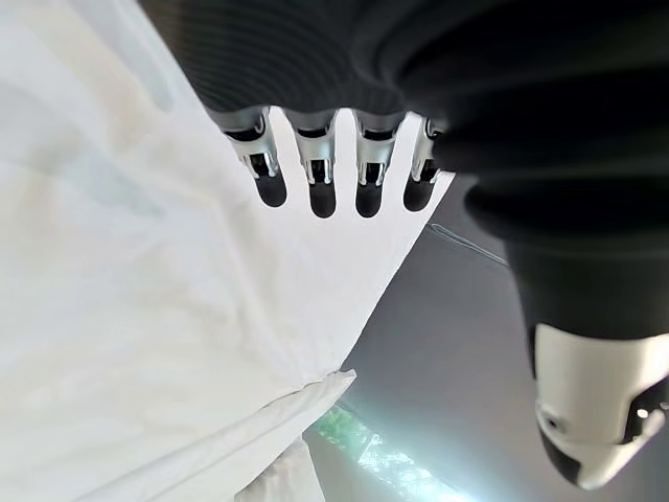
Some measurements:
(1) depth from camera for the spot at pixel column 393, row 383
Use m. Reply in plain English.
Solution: Along the camera's viewing axis, the spot at pixel column 393, row 383 is 1.363 m out.
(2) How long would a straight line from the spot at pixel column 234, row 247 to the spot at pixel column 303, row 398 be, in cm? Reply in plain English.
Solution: A straight line from the spot at pixel column 234, row 247 to the spot at pixel column 303, row 398 would be 55.4 cm long.
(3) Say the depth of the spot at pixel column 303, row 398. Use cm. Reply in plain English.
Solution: From the lens, the spot at pixel column 303, row 398 is about 74.3 cm away.
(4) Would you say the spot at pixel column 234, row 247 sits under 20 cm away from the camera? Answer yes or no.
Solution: no
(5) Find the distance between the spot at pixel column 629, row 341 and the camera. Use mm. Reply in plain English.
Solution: The distance between the lens and the spot at pixel column 629, row 341 is 62 mm.
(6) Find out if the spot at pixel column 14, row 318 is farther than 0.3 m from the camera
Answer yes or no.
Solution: no
